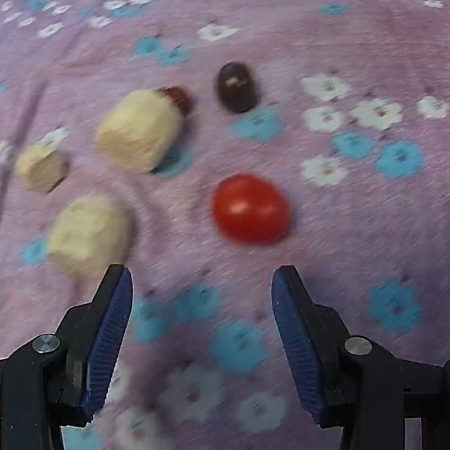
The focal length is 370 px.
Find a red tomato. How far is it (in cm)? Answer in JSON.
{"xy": [252, 212], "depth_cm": 14.1}
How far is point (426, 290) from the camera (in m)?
0.125
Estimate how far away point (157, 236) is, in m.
0.168
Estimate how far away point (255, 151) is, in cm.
18.4
